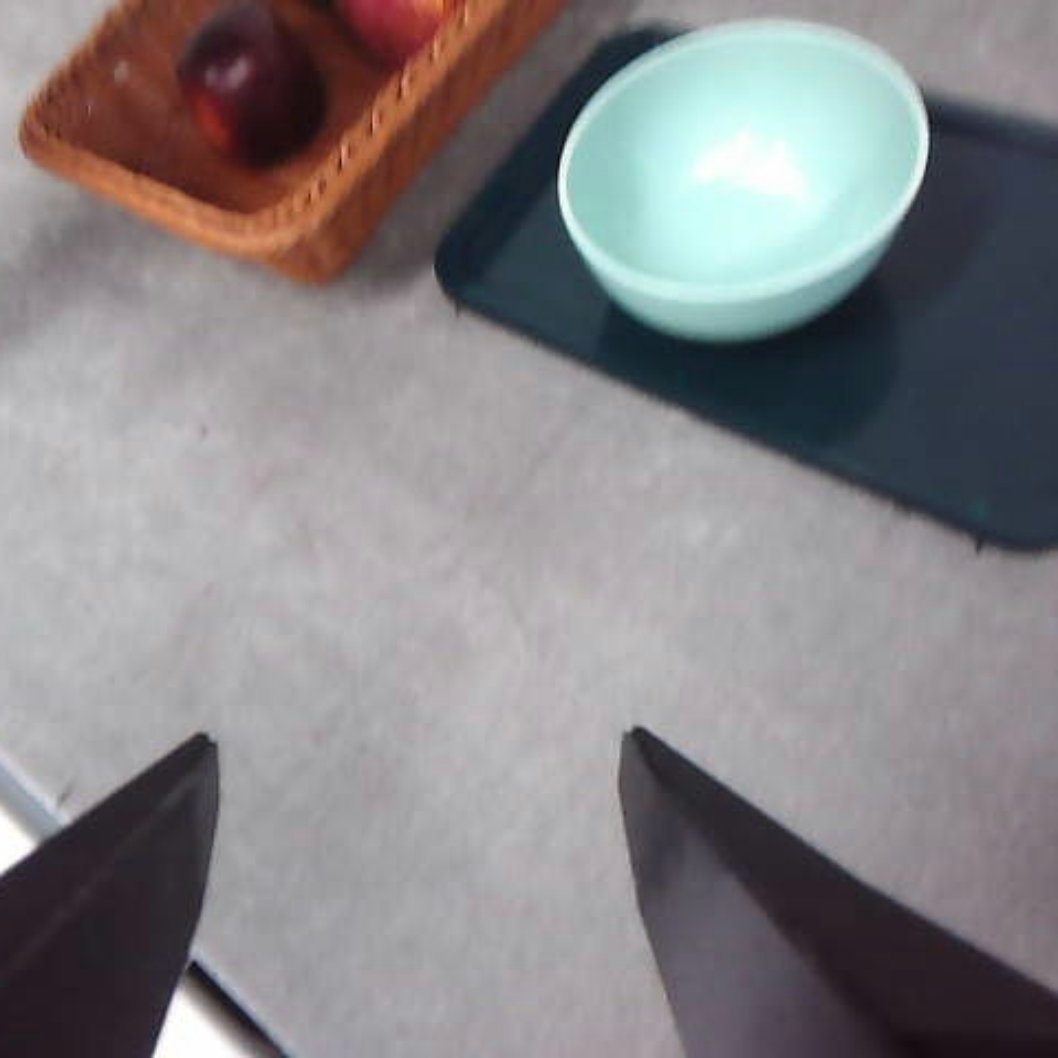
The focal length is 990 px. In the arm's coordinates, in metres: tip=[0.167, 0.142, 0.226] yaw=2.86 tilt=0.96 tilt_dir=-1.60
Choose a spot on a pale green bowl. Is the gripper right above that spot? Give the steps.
Pale green bowl: at (741, 175)
Spot straight below the gripper: (646, 977)
Gap right in the picture ≈ 0.074 m
Gap up in the picture ≈ 0.286 m
Picture right, in the arm's axes = (cos(yaw), sin(yaw)) = (cos(2.86), sin(2.86)) = (-0.961, 0.278)
Picture up, in the arm's axes = (-sin(yaw), cos(yaw)) = (-0.278, -0.961)
Move = gap right × picture right + gap up × picture up = 0.074 × (-0.961, 0.278) + 0.286 × (-0.278, -0.961) = (-0.151, -0.254) m
New position = tip + move = (0.167, 0.142) + (-0.151, -0.254) = (0.016, -0.112) m
Distance to move = √((-0.151)² + (-0.254)²) = 0.295 m
Lined up (within 0.02 m)? 0.295 ≥ 0.02, so no
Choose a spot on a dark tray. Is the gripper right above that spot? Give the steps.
Dark tray: at (942, 391)
Spot straight below the gripper: (646, 977)
Gap right in the picture ≈ 0.121 m
Gap up in the picture ≈ 0.178 m
Picture right, in the arm's axes = (cos(yaw), sin(yaw)) = (cos(2.86), sin(2.86)) = (-0.961, 0.278)
Picture up, in the arm's axes = (-sin(yaw), cos(yaw)) = (-0.278, -0.961)
Move = gap right × picture right + gap up × picture up = 0.121 × (-0.961, 0.278) + 0.178 × (-0.278, -0.961) = (-0.166, -0.137) m
New position = tip + move = (0.167, 0.142) + (-0.166, -0.137) = (0.001, 0.005) m
Distance to move = √((-0.166)² + (-0.137)²) = 0.215 m
Lined up (within 0.02 m)? 0.215 ≥ 0.02, so no
